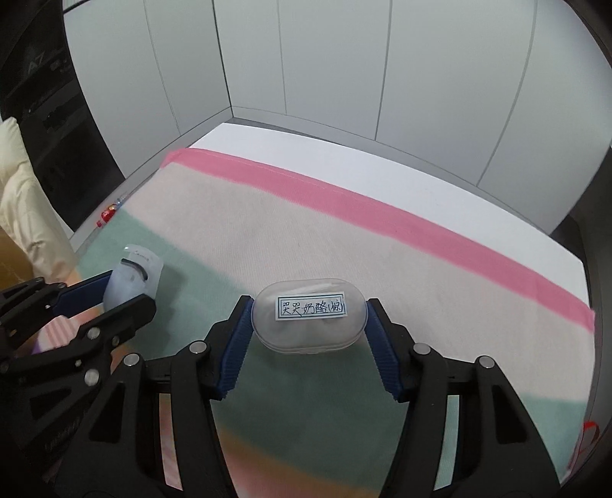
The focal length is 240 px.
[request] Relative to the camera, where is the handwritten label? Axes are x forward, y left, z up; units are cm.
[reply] [10.9, 0.0, -3.1]
